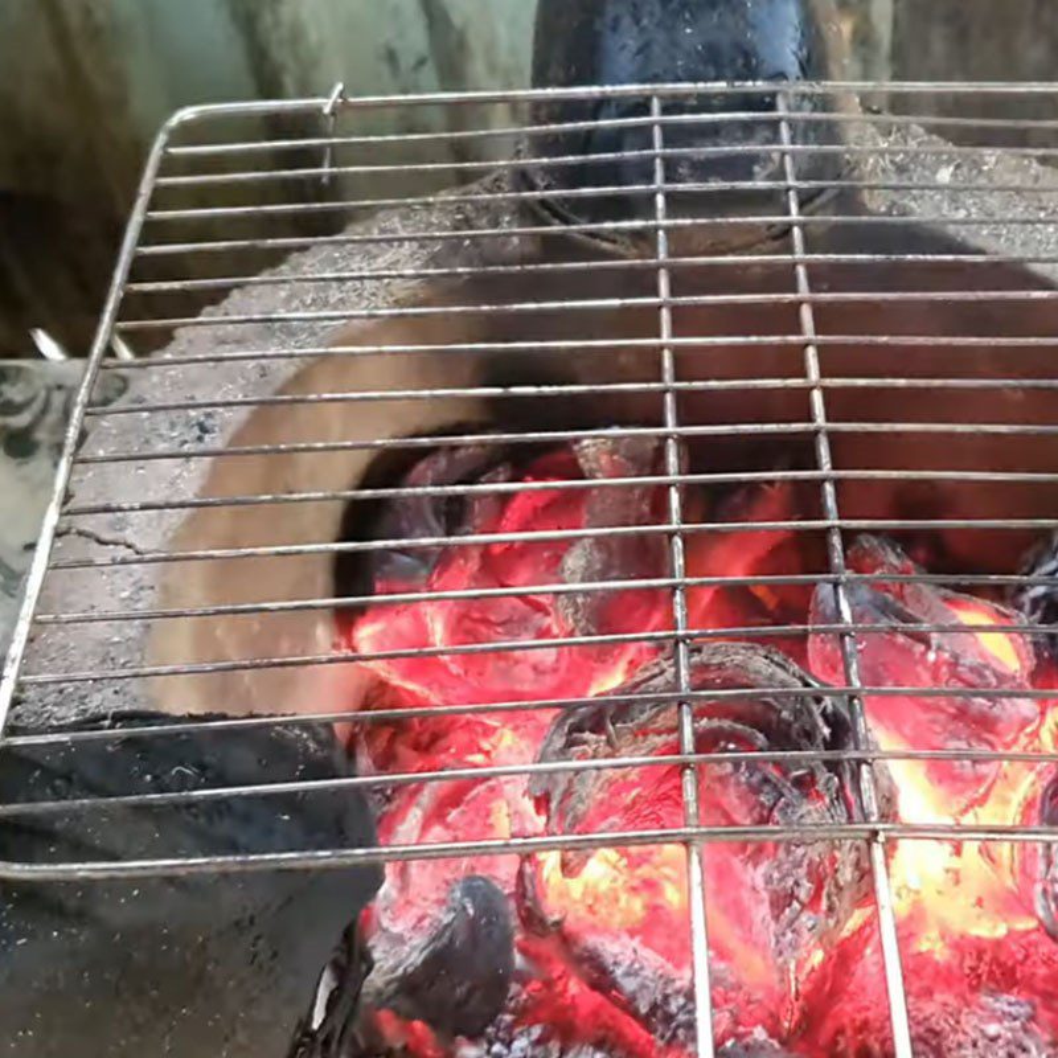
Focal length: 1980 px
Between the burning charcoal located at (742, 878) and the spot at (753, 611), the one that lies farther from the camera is the spot at (753, 611).
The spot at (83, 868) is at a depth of 13.0 in.
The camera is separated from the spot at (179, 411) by 17.1 in.
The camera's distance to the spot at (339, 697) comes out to 18.9 in.
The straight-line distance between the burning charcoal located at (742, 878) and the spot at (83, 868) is 5.2 in.
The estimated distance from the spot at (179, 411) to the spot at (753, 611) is 5.8 in.
